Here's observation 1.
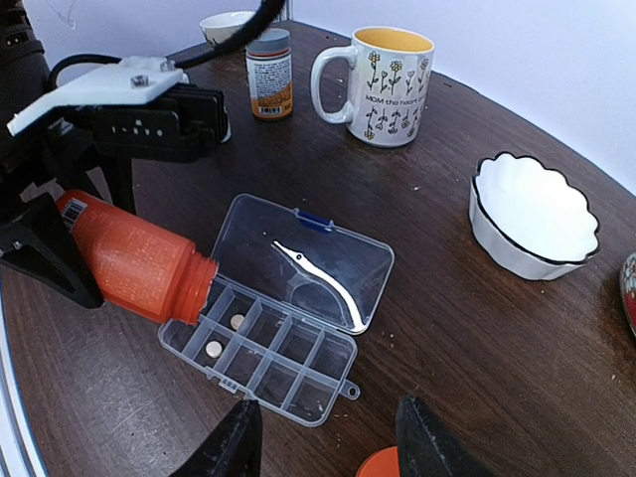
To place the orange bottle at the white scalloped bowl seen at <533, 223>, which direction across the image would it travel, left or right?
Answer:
right
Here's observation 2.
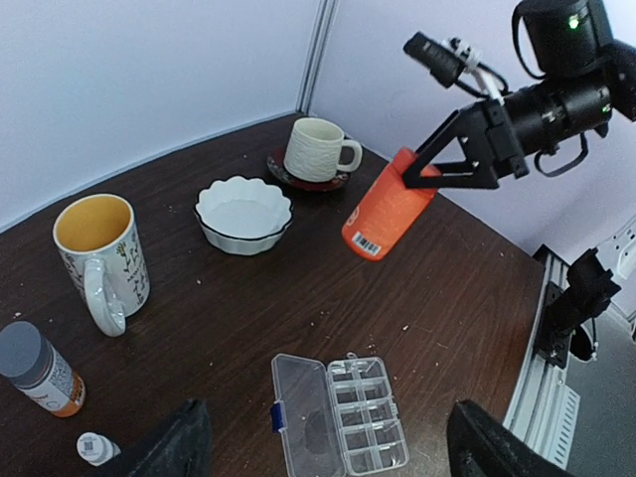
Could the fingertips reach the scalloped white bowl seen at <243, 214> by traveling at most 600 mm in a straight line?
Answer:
yep
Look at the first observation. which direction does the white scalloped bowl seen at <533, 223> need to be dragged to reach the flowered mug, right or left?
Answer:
left
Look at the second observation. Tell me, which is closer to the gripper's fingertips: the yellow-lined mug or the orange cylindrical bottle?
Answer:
the orange cylindrical bottle
